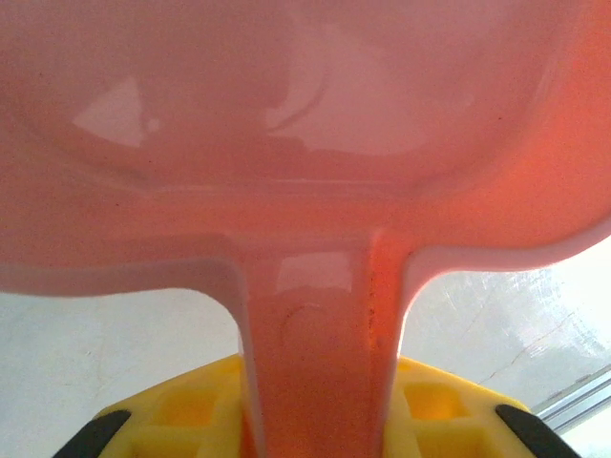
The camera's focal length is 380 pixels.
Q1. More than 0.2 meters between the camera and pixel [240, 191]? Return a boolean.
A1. false

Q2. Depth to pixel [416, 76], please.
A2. 8.7 centimeters

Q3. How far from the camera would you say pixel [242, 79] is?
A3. 8.2 centimeters

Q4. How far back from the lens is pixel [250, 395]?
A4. 6.1 centimeters

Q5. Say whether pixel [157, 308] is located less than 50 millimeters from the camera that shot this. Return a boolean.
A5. false

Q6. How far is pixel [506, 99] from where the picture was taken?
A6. 8.7 centimeters

